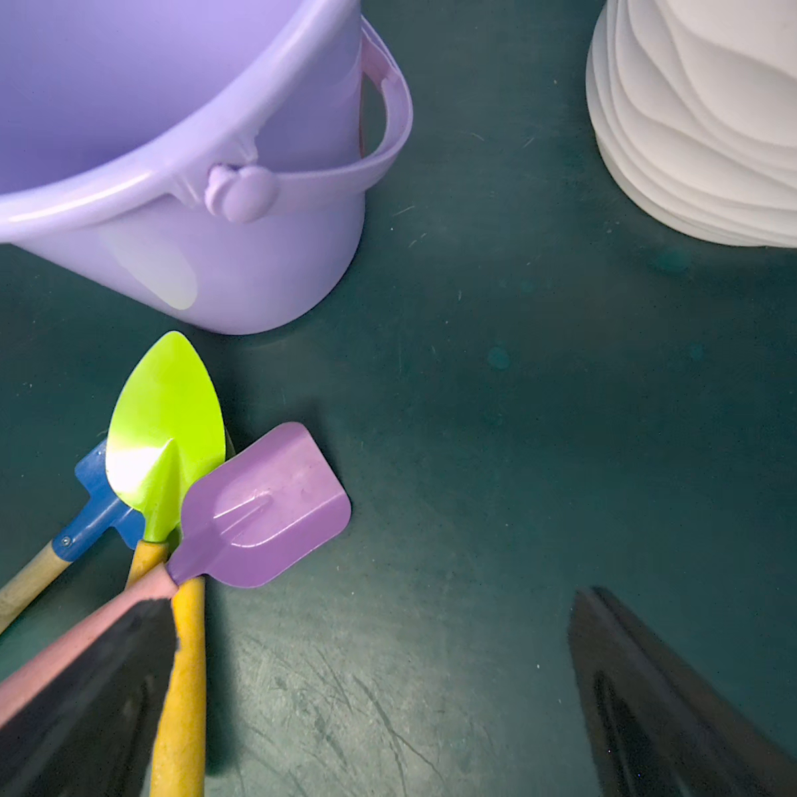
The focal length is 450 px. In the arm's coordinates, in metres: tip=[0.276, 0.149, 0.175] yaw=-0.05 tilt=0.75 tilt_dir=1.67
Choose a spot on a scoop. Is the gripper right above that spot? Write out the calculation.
Scoop: pixel (268, 507)
Spot straight below the gripper: (399, 558)
Offset right in the picture ≈ -0.075 m
Offset up in the picture ≈ 0.025 m
Picture right, in the arm's axes = (cos(yaw), sin(yaw)) = (cos(-0.05), sin(-0.05)) = (0.999, -0.050)
Picture up, in the arm's axes = (-sin(yaw), cos(yaw)) = (0.050, 0.999)
Move = offset right * picture right + offset up * picture up = -0.075 * (0.999, -0.050) + 0.025 * (0.050, 0.999) = (-0.074, 0.029) m
Goal = tip + move = (0.276, 0.149) + (-0.074, 0.029) = (0.202, 0.178) m
Length of the move = sqrt((-0.074)^2 + 0.029^2) = 0.079 m
Lined up (within 0.02 m)? 0.079 >= 0.02, so no
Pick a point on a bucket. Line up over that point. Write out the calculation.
Bucket: pixel (122, 192)
Spot straight below the gripper: (399, 558)
Offset right in the picture ≈ -0.063 m
Offset up in the picture ≈ 0.096 m
Picture right, in the arm's axes = (cos(yaw), sin(yaw)) = (cos(-0.05), sin(-0.05)) = (0.999, -0.050)
Picture up, in the arm's axes = (-sin(yaw), cos(yaw)) = (0.050, 0.999)
Move = offset right * picture right + offset up * picture up = -0.063 * (0.999, -0.050) + 0.096 * (0.050, 0.999) = (-0.058, 0.099) m
Goal = tip + move = (0.276, 0.149) + (-0.058, 0.099) = (0.218, 0.248) m
Length of the move = sqrt((-0.058)^2 + 0.099^2) = 0.115 m
Lined up before the move (within 0.02 m)? 0.115 >= 0.02, so no
